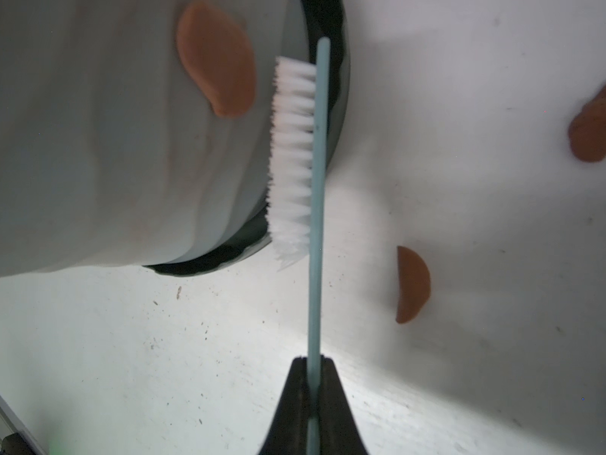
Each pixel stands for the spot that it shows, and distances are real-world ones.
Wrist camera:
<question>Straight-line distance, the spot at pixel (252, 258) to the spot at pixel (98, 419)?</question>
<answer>approx 8.4in</answer>
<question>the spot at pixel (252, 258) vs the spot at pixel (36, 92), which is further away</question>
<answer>The spot at pixel (252, 258), it's more distant.</answer>
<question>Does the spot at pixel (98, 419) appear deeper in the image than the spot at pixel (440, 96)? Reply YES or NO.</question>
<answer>YES</answer>
